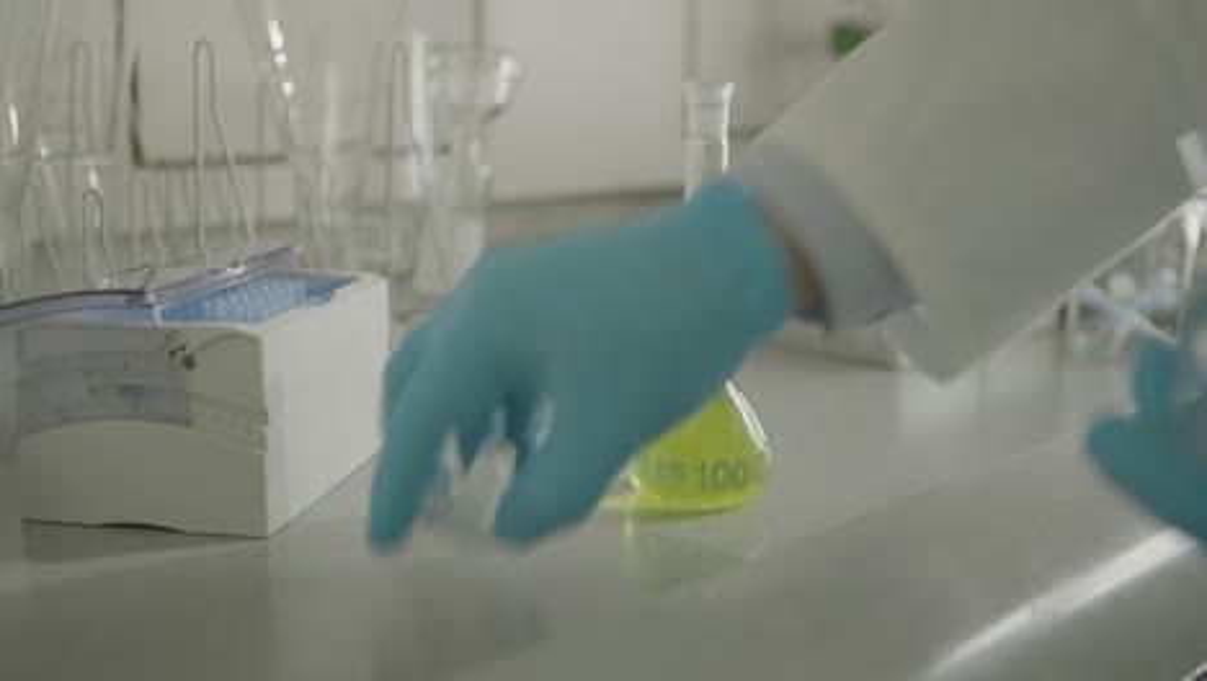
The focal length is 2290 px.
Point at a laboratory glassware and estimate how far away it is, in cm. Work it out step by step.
Pixel: (728, 416)
Edge pixels: (702, 509), (707, 86)
Apparent size = √((707 - 702)² + (509 - 86)²) = 423 px
Real size ≈ 17.5 cm
Depth = focal length · real size / apparent size = 2290 · 17.5 / 423 = 94.7 cm
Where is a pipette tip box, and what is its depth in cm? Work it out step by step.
Pixel: (228, 426)
Edge pixels: (27, 517), (388, 349)
Apparent size = √((388 - 27)² + (517 - 349)²) = 398 px
Real size ≈ 15.7 cm
Depth = focal length · real size / apparent size = 2290 · 15.7 / 398 = 90.3 cm
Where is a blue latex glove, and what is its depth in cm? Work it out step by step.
Pixel: (581, 354)
Edge pixels: (375, 483), (772, 236)
Apparent size = √((772 - 375)² + (483 - 236)²) = 468 px
Real size ≈ 14.9 cm
Depth = focal length · real size / apparent size = 2290 · 14.9 / 468 = 72.9 cm
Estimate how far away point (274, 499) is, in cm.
90.2
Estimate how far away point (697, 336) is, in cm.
72.3
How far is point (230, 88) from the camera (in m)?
1.287
